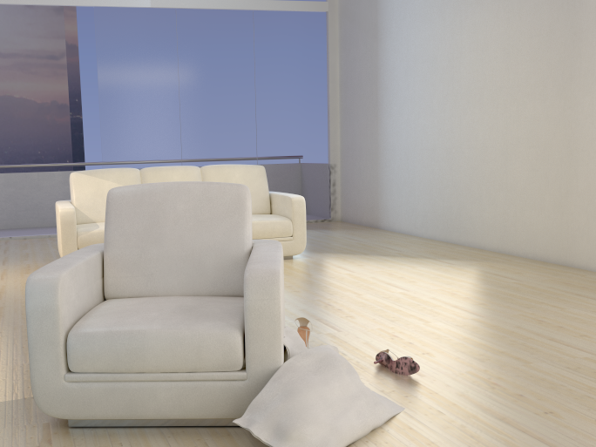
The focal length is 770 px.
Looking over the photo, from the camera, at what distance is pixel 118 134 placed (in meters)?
9.44

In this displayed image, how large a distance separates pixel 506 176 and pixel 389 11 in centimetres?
286

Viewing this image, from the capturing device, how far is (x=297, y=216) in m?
6.96

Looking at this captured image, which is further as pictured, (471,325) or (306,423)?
(471,325)

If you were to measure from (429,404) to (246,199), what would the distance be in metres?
1.13

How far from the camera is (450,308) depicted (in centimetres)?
474

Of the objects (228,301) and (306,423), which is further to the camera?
(228,301)

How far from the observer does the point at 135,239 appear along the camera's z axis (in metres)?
3.25

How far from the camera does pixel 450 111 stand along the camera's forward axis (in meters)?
7.82

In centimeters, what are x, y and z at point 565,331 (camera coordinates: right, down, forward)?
(140, 57, 413)

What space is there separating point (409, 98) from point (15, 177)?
523cm

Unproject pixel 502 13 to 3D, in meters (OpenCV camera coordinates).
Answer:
(1.77, -1.83, 6.96)

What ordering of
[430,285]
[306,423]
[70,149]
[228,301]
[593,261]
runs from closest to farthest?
[306,423], [228,301], [430,285], [593,261], [70,149]

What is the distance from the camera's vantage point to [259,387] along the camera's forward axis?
2706 mm

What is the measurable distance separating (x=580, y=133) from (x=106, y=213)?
163 inches

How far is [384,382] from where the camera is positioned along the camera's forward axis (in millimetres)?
3275

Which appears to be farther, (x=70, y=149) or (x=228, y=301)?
(x=70, y=149)

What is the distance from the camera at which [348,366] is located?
2.87 metres

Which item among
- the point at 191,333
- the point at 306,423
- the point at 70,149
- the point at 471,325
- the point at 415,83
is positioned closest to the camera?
the point at 306,423

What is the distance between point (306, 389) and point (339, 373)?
21 centimetres

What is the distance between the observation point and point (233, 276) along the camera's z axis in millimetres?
3227

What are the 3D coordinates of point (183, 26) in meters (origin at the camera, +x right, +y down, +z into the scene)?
(-1.42, -2.44, 9.62)

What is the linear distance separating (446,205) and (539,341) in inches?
162
